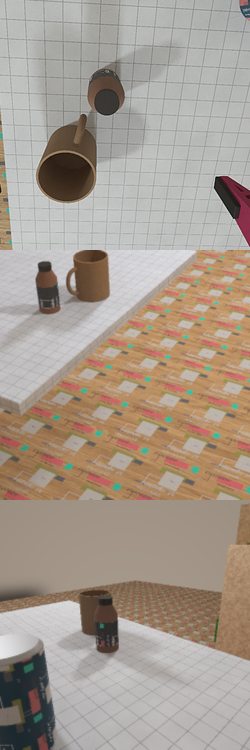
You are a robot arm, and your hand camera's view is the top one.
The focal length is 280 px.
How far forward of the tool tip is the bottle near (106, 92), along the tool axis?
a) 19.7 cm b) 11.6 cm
a)
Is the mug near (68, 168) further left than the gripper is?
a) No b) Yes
b)
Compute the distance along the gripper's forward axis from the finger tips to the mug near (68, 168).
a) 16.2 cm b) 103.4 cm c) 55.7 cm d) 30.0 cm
d)
